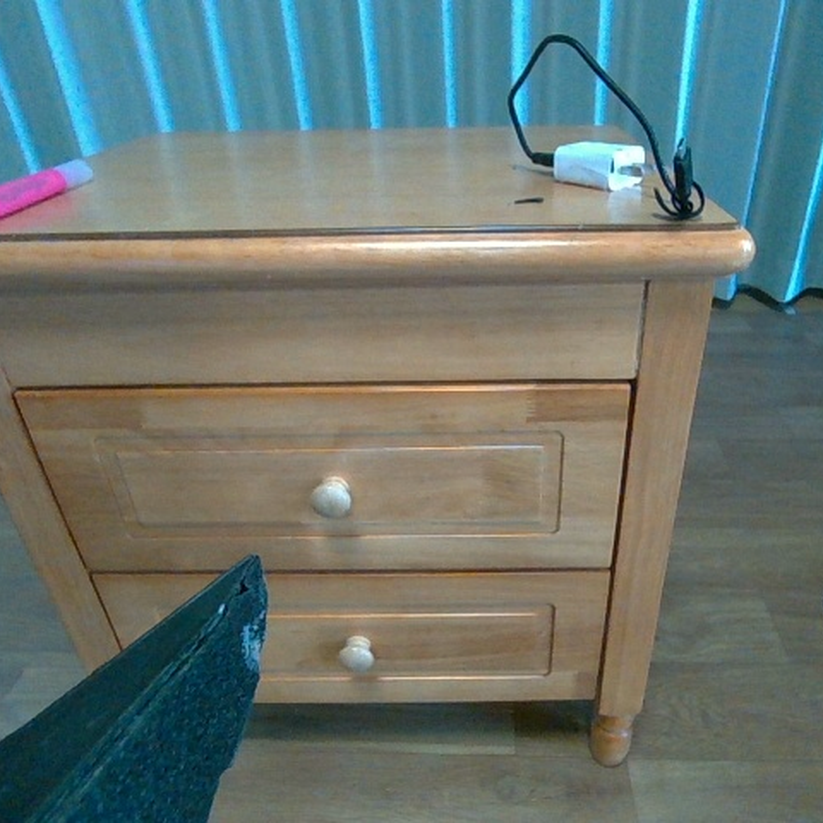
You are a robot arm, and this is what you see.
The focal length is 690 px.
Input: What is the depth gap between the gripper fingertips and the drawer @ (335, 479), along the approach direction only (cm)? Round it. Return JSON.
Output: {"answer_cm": 28}
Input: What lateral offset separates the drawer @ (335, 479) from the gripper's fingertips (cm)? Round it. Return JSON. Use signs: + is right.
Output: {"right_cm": -10}
